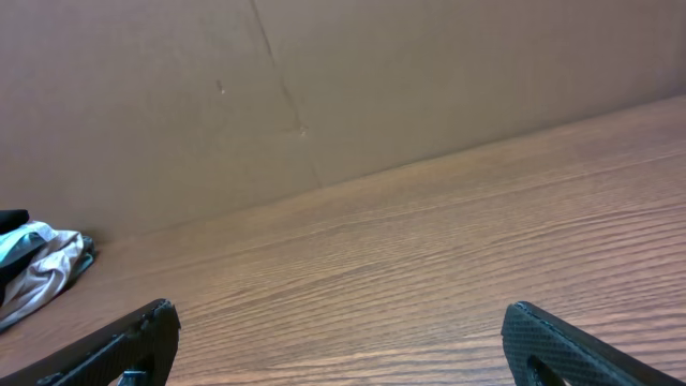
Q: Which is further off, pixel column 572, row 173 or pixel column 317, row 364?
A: Pixel column 572, row 173.
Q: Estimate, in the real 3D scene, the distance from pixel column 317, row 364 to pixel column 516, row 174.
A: 14.3 in.
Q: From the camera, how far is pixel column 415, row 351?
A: 11.4 in.
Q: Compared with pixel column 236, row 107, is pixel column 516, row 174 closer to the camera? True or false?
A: True.
